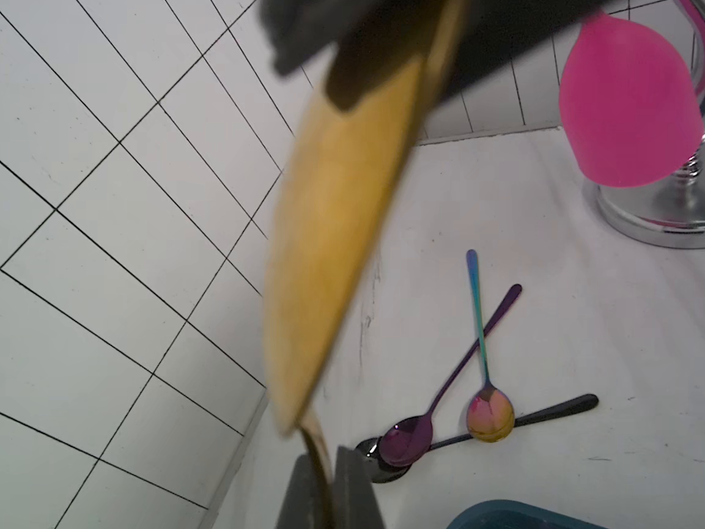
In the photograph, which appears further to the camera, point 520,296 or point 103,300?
point 520,296

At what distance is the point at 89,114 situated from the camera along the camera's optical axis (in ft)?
1.103

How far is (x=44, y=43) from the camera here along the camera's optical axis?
1.001ft

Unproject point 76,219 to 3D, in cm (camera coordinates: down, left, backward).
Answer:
(-3.6, 23.5, -33.3)

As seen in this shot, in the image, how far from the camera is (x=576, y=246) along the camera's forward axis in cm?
42.8

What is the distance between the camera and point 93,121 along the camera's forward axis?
0.339 meters

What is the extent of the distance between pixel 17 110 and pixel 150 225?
5.32 inches

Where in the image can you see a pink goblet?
(625, 110)

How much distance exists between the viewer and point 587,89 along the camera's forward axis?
0.256m

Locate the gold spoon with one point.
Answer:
(326, 248)

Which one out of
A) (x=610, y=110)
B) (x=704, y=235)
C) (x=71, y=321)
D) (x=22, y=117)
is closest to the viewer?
(x=610, y=110)

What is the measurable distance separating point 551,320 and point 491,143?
0.263m

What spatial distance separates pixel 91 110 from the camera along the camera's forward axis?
1.104 ft

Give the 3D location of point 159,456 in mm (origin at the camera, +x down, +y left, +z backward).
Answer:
(175, 191, -404)

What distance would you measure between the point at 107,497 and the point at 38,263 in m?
0.204

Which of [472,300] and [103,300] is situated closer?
[103,300]

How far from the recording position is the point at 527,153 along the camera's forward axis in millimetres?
528

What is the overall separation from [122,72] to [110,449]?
32.2cm

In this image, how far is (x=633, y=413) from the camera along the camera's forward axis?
331 millimetres
